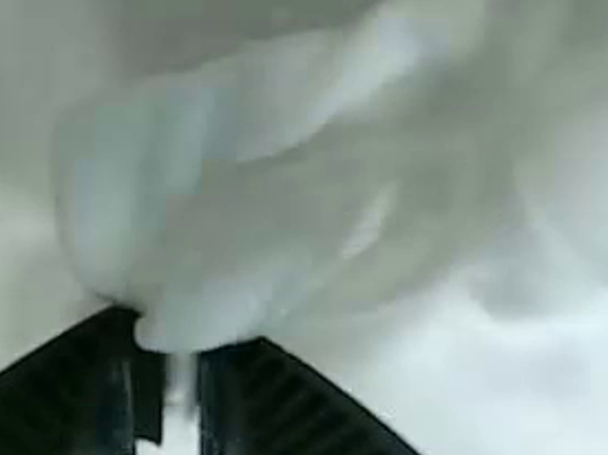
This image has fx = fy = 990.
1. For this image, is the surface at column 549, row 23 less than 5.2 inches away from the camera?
Yes
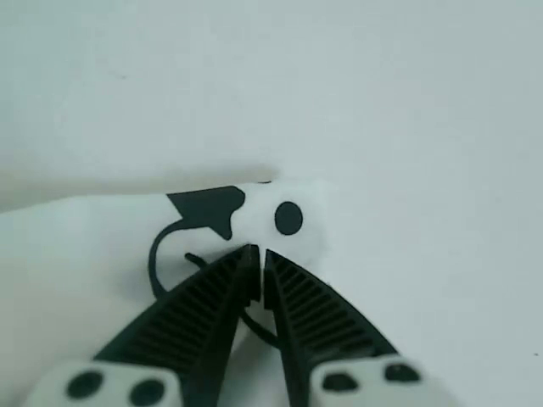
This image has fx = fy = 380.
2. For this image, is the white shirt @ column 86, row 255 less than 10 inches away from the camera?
Yes
